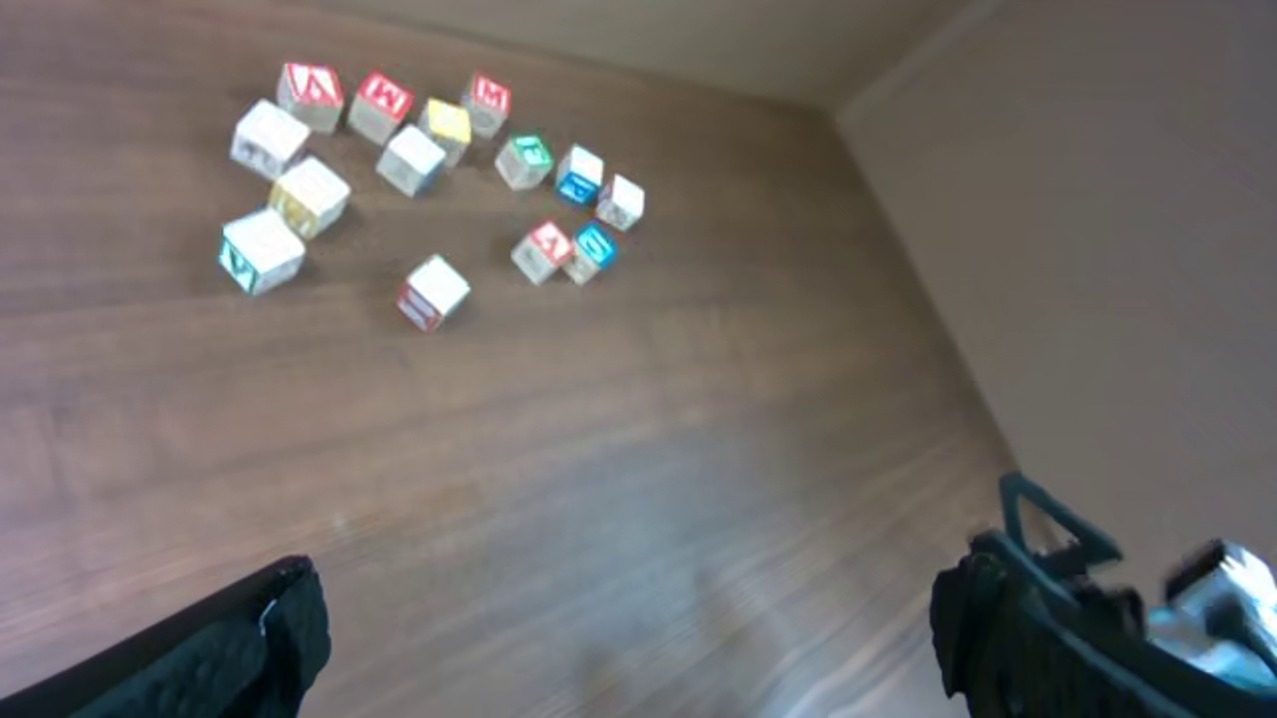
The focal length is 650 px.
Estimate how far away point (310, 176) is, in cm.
38.8
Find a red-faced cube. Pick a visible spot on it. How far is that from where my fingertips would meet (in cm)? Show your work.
Where the fingertips would meet: at (633, 589), depth ≈ 9.5 cm
Red-faced cube: at (384, 100), depth ≈ 44.7 cm
Ahead = object depth − fingertip depth = 44.7 − 9.5 = 35.2 cm
Right of the fingertips ≈ -17.7 cm
Down from the fingertips ≈ -21.4 cm
Distance = √(ahead² + right² + down²) = √(35.2² + (-17.7)² + (-21.4)²) = 44.8 cm
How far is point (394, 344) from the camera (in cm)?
40.8
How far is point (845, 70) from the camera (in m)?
0.908
